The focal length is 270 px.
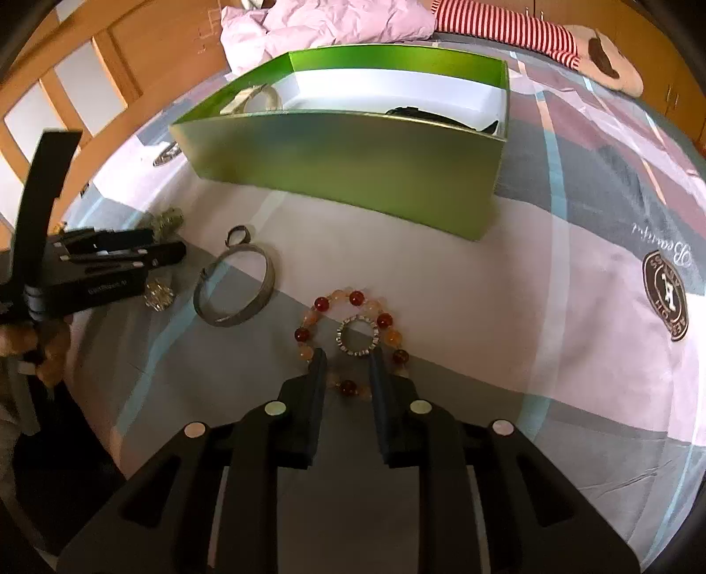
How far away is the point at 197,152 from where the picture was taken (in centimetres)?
20.0

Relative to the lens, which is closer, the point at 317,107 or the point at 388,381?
the point at 388,381

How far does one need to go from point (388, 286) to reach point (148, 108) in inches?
26.53

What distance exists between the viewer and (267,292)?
0.155 metres

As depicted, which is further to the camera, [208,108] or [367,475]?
[208,108]

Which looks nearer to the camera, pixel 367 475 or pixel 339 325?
pixel 367 475

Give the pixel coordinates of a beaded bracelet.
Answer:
[353, 340]

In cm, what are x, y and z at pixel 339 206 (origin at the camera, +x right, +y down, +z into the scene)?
(-0.6, -5.5, 18.1)

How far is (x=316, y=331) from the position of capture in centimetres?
14.0

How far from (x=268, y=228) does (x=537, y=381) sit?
19.2 centimetres

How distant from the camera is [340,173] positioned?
0.156 m

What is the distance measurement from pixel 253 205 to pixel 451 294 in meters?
0.160

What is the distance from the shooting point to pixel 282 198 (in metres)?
0.196

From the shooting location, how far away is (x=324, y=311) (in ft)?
0.476

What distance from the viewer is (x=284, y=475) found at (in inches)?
4.13

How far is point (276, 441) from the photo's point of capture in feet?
0.219

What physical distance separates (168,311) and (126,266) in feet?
0.166

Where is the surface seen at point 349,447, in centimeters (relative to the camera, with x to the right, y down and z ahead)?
(0.0, 7.3, 10.9)
